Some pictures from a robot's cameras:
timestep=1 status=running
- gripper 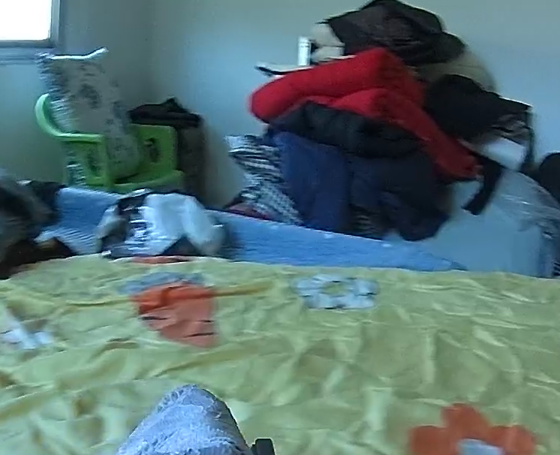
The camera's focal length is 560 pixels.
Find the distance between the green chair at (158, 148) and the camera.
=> 2355 mm
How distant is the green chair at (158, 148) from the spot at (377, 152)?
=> 1149 mm
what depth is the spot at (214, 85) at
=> 2615 mm
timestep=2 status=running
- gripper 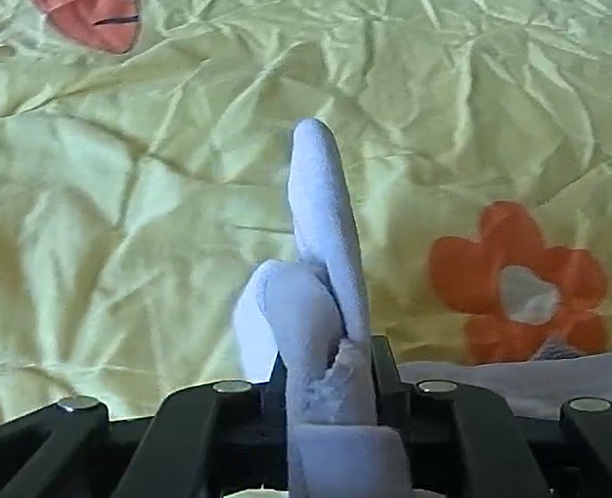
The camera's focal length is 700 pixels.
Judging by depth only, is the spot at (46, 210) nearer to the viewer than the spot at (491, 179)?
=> Yes
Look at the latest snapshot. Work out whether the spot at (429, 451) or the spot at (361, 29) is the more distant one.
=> The spot at (361, 29)
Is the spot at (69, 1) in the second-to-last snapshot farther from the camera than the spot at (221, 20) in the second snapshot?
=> Yes
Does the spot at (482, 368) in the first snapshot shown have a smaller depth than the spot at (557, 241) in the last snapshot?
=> No
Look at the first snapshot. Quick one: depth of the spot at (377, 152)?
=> 1521 mm
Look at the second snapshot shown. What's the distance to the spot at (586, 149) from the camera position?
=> 404 mm
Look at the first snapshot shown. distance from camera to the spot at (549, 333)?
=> 556 mm
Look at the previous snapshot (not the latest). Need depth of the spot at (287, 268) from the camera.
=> 696 mm
